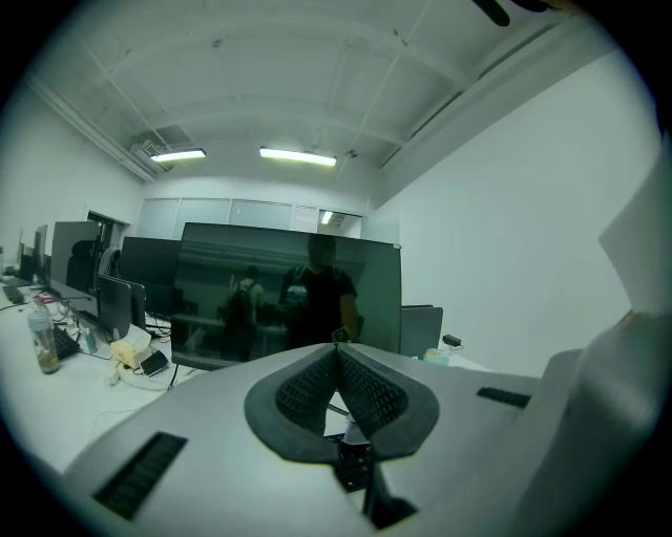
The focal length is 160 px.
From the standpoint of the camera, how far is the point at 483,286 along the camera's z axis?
3.862 feet

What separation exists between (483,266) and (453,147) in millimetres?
1779

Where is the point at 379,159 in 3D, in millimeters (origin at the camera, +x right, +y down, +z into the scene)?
(1047, -2676, 3465)

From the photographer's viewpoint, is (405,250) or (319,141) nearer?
(405,250)

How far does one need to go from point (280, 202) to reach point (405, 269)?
8.789 feet

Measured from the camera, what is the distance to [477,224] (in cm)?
125.6

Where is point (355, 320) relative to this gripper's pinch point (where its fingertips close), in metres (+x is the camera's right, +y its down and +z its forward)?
(0.041, 0.092, 0.310)

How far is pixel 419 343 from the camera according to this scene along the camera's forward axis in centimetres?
58.5

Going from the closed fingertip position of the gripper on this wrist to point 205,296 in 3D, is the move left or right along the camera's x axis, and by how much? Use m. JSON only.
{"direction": "left", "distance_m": 0.337}

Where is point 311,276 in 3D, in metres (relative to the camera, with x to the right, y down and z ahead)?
(-0.067, 0.024, 0.404)

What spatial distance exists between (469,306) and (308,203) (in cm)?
320.0

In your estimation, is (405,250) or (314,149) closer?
(405,250)

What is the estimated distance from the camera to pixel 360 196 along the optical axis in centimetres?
349.1

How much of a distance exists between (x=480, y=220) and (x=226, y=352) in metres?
2.014

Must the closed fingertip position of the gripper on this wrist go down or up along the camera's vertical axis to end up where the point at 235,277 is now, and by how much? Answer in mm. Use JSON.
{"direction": "up", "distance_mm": 28}

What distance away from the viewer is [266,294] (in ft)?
1.211

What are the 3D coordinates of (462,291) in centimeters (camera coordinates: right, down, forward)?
(130.4, 25.1, 140.6)

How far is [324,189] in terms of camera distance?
327.5 centimetres

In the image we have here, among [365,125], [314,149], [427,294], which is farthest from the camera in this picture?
[314,149]

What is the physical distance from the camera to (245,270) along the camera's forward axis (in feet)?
1.188

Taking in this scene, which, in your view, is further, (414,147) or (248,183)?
(248,183)

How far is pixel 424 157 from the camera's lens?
223.9 cm

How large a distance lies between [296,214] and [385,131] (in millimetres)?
2404

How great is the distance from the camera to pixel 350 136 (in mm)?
2704

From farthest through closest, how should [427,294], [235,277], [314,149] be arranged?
[314,149]
[427,294]
[235,277]

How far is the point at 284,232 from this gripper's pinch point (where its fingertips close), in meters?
0.354

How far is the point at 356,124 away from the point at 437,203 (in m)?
2.028
